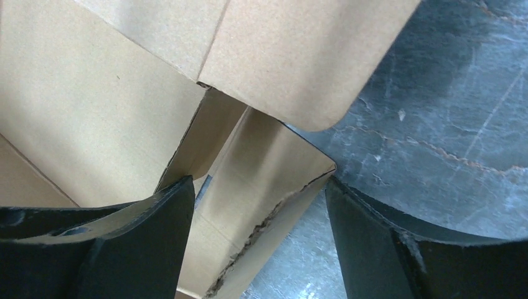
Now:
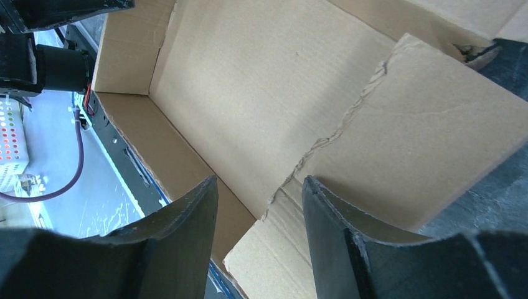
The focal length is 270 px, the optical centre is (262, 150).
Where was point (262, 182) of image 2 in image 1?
hidden
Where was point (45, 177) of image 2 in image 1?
out of view
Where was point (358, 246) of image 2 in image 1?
on the gripper
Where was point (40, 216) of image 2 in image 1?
out of view
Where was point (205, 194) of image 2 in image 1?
on the gripper
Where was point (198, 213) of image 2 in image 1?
on the gripper
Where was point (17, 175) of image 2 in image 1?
out of view
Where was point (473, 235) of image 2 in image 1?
on the gripper
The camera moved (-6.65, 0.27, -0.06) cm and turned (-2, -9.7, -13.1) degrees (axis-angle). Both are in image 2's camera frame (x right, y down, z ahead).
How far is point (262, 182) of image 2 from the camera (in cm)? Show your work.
Same point in image 1: hidden, so can't triangulate
Depth by eye: about 24.1 cm
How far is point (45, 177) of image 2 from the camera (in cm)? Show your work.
Same point in image 1: out of view, so can't triangulate
Depth by eye: about 62.1 cm
